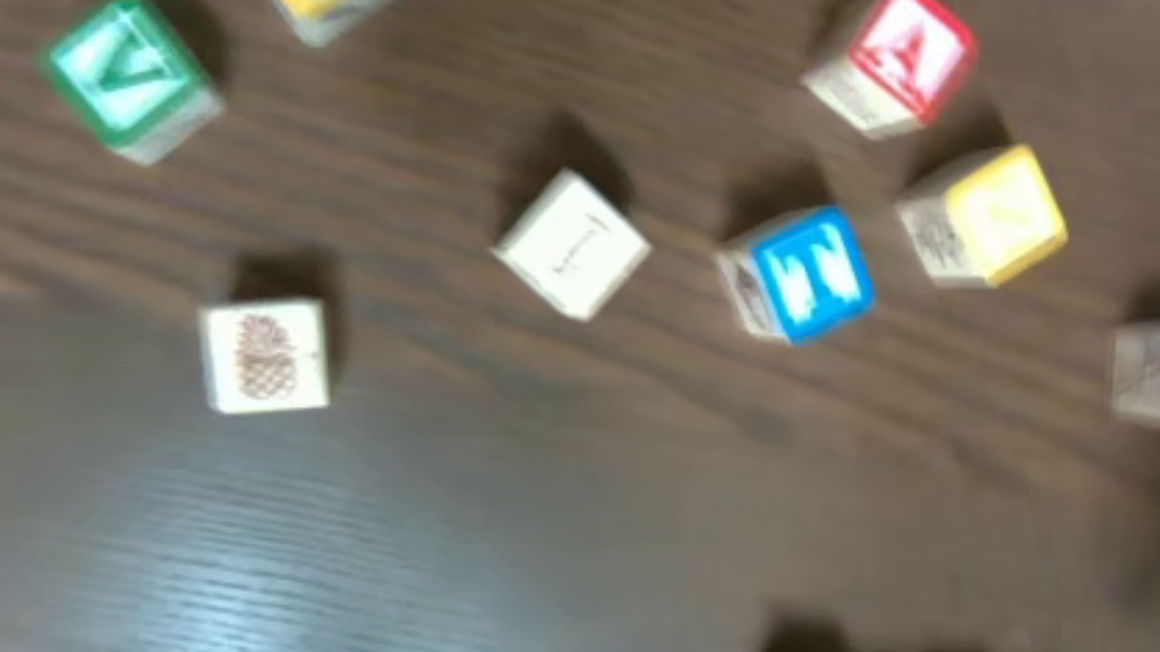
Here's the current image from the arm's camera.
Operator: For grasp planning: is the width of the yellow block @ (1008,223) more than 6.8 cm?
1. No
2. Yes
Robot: 1. No
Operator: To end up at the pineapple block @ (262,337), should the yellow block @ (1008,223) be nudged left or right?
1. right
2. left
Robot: 2. left
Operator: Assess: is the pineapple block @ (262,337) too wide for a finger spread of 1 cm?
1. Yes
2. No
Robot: 1. Yes
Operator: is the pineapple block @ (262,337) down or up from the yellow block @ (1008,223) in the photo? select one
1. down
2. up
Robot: 1. down
